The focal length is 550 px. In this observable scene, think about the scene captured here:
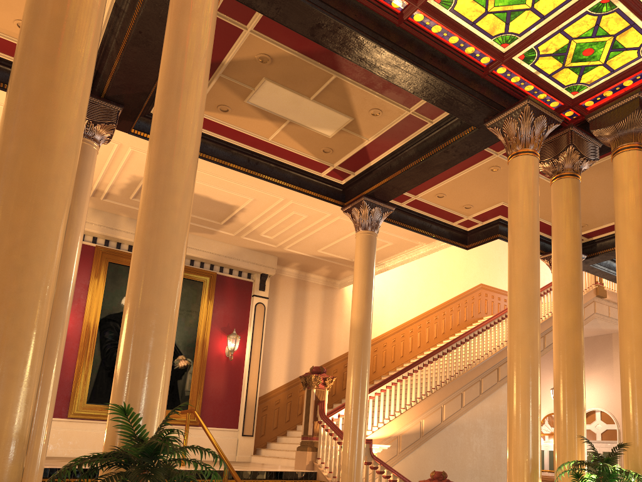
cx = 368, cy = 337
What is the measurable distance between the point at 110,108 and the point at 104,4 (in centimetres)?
414

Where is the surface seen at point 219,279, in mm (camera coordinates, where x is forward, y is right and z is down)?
(12488, -3322, -1342)

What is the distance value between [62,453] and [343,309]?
24.2 feet

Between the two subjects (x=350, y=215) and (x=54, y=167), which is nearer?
(x=54, y=167)

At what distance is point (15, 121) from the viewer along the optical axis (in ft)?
8.37

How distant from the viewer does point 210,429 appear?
11918mm

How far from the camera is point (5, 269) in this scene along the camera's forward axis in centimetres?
242

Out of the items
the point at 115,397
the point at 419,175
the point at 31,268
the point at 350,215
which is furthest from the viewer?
the point at 350,215

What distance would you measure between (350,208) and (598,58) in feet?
13.9

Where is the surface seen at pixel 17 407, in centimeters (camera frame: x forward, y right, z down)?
(240, -152, 31)

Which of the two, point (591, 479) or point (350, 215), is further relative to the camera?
point (350, 215)

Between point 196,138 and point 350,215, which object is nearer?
point 196,138

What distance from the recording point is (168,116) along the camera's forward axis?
3840 millimetres

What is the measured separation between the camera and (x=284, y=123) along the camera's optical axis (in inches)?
292

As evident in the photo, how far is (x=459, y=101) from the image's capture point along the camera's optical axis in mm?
6299

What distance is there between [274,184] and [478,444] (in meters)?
6.77

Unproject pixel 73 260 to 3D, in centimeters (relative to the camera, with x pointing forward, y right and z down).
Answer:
(627, -336, -90)

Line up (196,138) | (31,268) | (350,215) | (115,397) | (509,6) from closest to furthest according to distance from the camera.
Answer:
(31,268) → (115,397) → (196,138) → (509,6) → (350,215)

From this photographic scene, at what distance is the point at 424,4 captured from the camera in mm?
5283

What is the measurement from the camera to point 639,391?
18.3 ft

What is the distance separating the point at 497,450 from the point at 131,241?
8976 mm

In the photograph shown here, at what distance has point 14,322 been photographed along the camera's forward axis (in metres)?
2.41

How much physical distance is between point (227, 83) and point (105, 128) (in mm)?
1580
